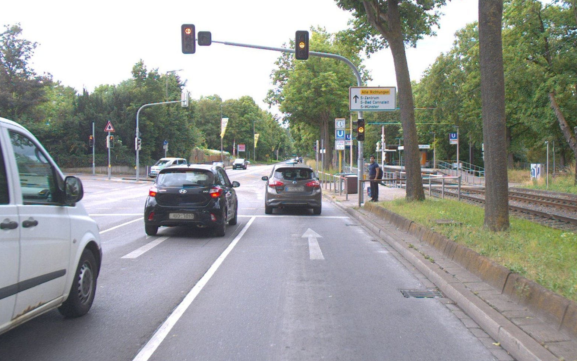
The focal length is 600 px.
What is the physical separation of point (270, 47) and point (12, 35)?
128 feet

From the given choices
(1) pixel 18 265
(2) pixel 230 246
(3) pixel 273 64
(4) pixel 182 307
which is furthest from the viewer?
(3) pixel 273 64

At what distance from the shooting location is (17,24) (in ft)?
177

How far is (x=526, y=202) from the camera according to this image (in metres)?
25.0

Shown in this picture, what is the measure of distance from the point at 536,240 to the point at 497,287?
204 centimetres

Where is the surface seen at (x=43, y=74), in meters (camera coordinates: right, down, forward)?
(-22.08, -9.14, 55.30)

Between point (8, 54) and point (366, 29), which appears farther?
point (8, 54)

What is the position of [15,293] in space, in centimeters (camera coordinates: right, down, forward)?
(-200, 79, 456)

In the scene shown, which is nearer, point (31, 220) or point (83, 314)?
point (31, 220)

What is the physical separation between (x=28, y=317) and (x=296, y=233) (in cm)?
888

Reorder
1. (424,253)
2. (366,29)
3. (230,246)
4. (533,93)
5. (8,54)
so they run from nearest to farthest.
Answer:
(424,253)
(230,246)
(366,29)
(533,93)
(8,54)

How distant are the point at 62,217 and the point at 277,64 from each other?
179ft

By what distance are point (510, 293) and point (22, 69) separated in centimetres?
5538

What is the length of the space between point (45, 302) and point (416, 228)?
8004mm

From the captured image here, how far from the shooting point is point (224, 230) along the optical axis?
12.8 m

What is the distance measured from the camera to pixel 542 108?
3638 centimetres

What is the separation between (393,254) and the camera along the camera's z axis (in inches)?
411

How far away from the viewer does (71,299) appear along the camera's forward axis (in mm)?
5971

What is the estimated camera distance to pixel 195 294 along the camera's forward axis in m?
7.20

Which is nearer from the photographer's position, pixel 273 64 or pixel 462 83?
pixel 462 83

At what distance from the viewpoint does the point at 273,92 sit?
203 feet

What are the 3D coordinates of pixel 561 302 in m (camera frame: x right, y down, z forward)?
(2.40, 1.03, 5.21)

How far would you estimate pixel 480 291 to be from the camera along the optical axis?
6730mm
